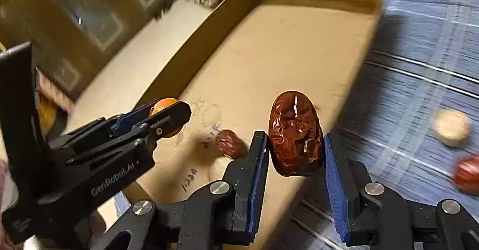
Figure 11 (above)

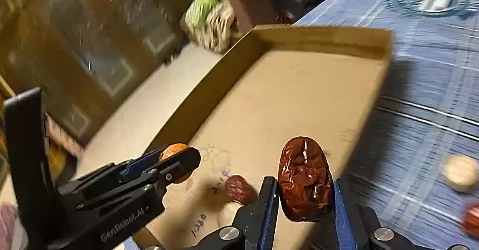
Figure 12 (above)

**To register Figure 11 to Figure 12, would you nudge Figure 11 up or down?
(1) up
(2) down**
2

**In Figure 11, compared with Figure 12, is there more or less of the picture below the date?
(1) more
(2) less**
1

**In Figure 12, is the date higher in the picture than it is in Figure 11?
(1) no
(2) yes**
1

